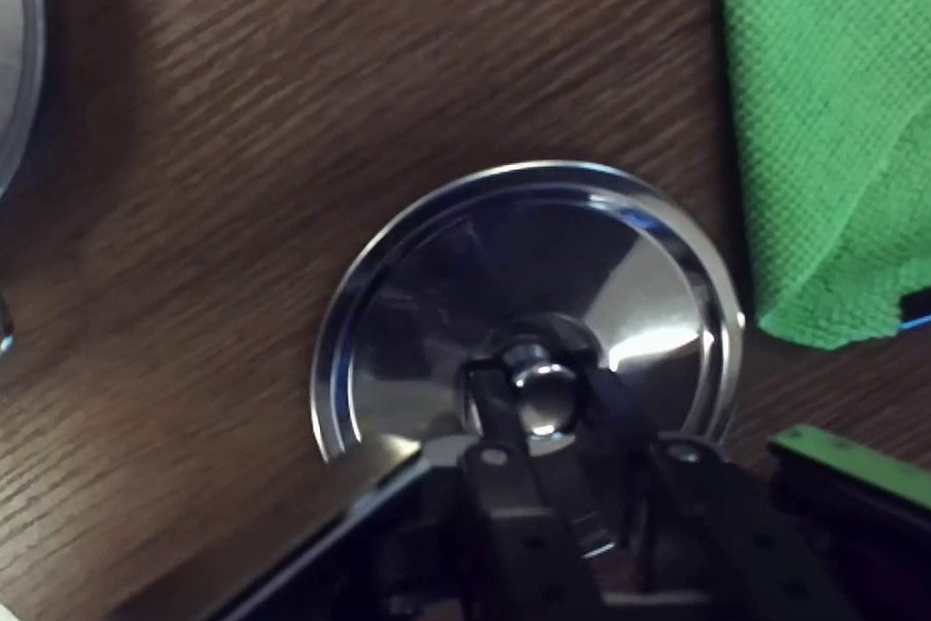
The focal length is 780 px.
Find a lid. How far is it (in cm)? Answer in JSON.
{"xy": [546, 249], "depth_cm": 16.1}
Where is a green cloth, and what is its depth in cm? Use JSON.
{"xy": [915, 60], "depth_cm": 15.0}
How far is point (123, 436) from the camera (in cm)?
17.5
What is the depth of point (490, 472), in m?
0.121
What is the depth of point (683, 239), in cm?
16.2
